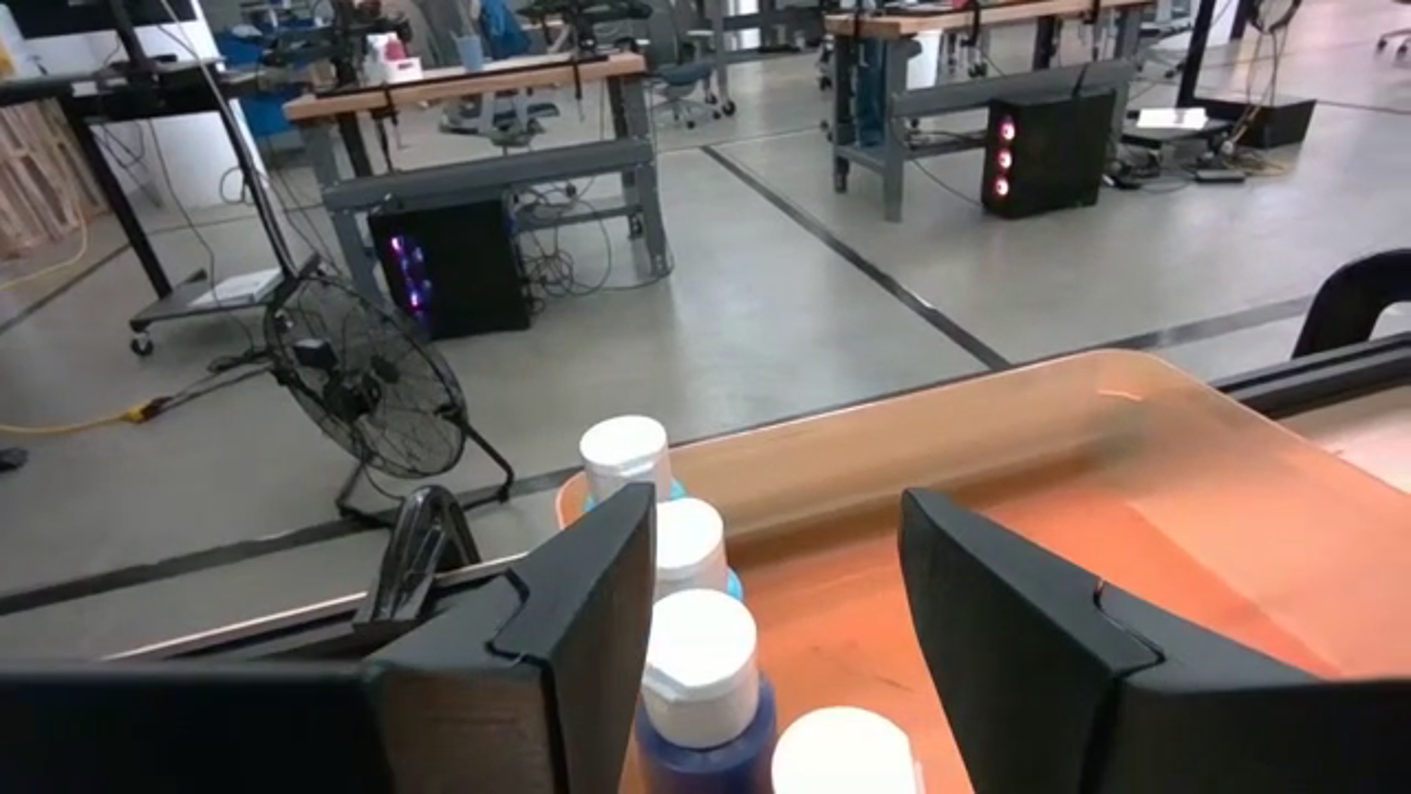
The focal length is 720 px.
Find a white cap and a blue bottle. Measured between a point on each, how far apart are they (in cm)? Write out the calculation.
White cap: at (843, 757), depth ≈ 12.8 cm
Blue bottle: at (702, 704), depth ≈ 14.7 cm
Offset across the image ≈ 2.6 cm
Depth offset = 14.7 − 12.8 = 1.9 cm
Total distance = √(offset across the image² + depth offset²) = √(2.6² + 1.9²) = 3.2 cm
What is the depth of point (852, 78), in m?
3.432
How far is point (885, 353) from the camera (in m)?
2.249
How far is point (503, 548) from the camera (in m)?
1.628
